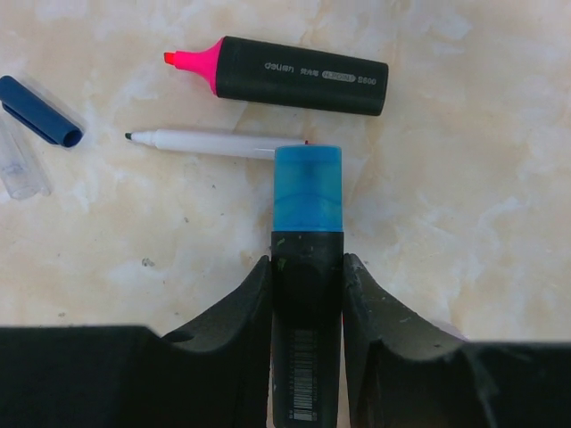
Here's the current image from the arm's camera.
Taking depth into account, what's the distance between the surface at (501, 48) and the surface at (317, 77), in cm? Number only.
8.9
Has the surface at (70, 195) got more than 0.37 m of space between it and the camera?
No
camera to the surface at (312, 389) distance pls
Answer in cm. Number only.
13.9
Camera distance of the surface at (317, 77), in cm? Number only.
16.4
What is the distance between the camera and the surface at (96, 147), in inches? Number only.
7.3
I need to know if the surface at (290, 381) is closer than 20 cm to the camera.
Yes
